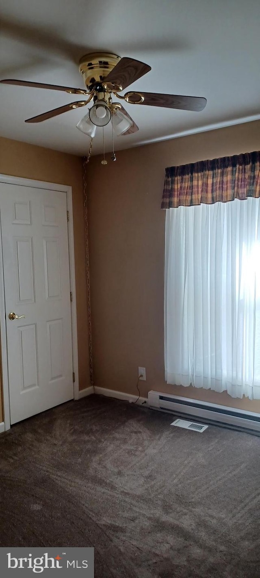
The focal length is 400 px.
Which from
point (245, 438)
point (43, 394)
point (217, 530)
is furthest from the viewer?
point (43, 394)

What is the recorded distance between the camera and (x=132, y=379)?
13.1 ft

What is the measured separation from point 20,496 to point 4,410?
40.2 inches

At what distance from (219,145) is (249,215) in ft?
2.18

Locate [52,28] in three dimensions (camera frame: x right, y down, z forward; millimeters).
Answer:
(-346, -1158, 1770)

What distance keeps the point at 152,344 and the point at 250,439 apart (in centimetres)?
120

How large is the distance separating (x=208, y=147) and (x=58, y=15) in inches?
75.0

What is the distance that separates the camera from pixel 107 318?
4.16 meters

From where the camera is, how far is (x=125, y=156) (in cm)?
386

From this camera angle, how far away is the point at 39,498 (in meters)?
2.46

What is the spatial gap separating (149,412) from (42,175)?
7.96 ft

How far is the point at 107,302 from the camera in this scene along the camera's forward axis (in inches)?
163

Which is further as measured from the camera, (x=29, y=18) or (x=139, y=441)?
(x=139, y=441)

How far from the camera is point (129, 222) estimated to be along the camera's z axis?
388 centimetres

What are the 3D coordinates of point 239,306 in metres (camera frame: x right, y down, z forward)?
(0.86, 0.13, 3.13)

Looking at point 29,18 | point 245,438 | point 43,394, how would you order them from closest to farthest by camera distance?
point 29,18
point 245,438
point 43,394

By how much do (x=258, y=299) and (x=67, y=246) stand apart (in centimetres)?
194

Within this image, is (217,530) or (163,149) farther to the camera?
(163,149)

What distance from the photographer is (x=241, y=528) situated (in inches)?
83.9

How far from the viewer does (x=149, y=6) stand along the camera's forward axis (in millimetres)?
1626

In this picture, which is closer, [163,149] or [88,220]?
[163,149]

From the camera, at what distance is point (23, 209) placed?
353 cm

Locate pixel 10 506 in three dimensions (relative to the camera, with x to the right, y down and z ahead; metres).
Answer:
(-0.71, 1.30, 2.38)
